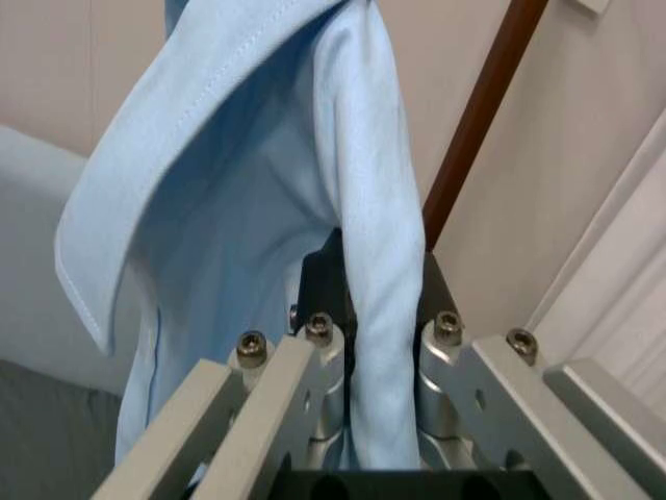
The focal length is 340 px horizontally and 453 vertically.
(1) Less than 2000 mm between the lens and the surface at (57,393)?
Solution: Yes.
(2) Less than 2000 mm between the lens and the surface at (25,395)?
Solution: Yes.
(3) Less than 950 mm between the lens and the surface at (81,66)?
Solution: Yes.
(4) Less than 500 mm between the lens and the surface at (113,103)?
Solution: No.
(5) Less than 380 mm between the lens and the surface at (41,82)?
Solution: No.
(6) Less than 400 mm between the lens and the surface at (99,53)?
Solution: No.
